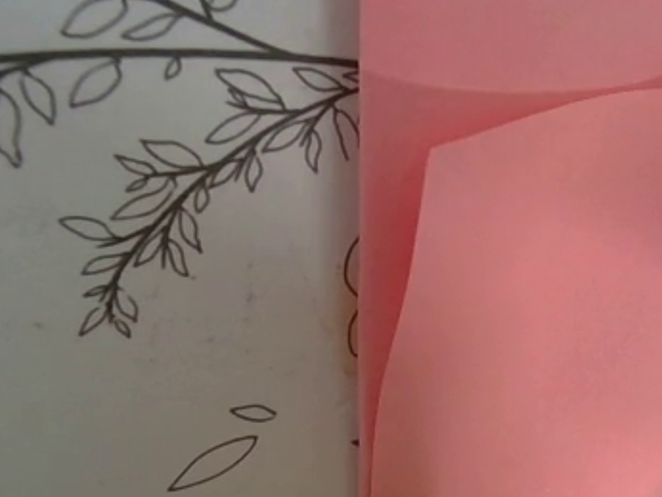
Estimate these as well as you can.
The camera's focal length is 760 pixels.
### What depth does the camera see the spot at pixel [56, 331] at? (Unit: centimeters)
About 6.4 centimeters.

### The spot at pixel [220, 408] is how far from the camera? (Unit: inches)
About 2.8 inches.

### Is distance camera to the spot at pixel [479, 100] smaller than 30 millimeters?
No.

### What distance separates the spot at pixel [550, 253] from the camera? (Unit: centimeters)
About 8.0 centimeters.

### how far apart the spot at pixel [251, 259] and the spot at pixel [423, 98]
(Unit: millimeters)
About 21 millimeters.

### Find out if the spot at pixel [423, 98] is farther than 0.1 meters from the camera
No.

